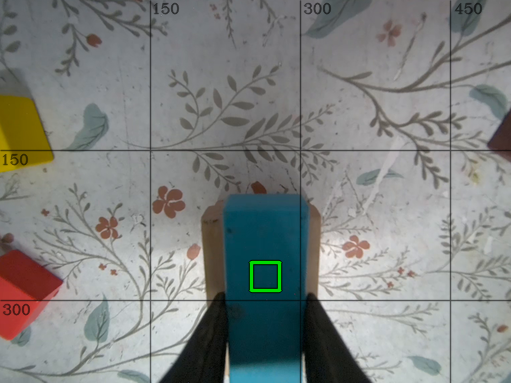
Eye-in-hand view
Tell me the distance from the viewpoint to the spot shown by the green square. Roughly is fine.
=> 7 cm
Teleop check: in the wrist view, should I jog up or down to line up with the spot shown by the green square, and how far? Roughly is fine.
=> 3 cm up
